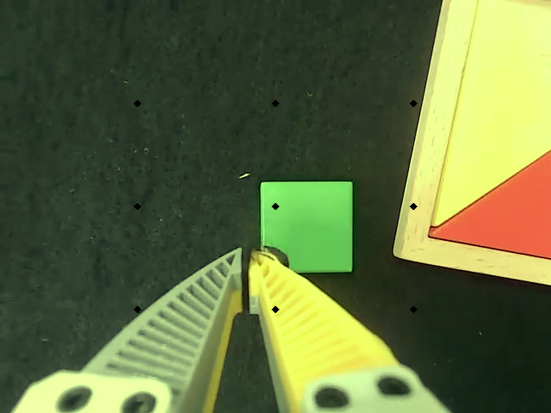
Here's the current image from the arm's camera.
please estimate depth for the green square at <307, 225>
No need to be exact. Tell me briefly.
Its depth is about 6 inches.
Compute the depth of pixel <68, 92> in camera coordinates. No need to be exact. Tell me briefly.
Close to 6 inches.
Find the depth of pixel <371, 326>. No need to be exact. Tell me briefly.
It's about 6 inches away.
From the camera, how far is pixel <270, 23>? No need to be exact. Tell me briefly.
The depth is 6 inches.
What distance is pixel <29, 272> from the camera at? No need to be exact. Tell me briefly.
It's roughly 6 inches from the lens.
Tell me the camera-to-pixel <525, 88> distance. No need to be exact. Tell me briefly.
The camera is 6 inches from pixel <525, 88>.
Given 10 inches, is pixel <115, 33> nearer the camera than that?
Yes
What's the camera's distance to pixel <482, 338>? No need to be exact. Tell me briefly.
Maybe 6 inches.
